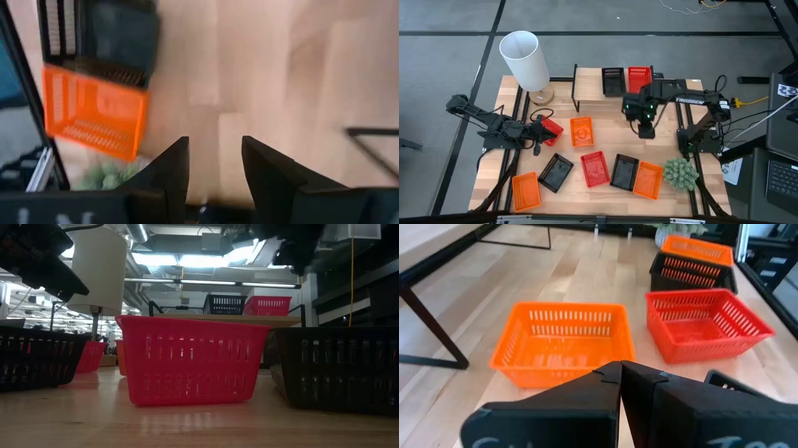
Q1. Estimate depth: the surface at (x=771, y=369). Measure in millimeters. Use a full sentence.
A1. The range from the camera to the surface at (x=771, y=369) is 298 mm.

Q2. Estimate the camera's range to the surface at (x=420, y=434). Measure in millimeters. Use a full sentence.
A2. The surface at (x=420, y=434) lies at roughly 199 mm from the camera.

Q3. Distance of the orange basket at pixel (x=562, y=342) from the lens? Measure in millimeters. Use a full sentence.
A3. By my estimate, the orange basket at pixel (x=562, y=342) is 300 mm from the camera.

